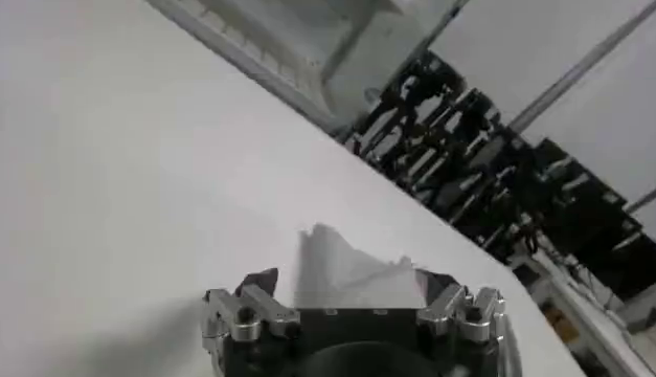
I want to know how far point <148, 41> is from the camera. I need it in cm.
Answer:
41.6 centimetres.
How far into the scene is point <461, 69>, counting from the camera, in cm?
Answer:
164.9 centimetres.
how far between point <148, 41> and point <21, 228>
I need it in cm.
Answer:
31.8 centimetres.
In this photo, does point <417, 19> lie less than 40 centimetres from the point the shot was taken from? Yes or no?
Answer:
No.
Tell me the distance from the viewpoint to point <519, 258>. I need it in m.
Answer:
1.582 metres.
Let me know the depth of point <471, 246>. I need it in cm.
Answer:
77.6 centimetres.
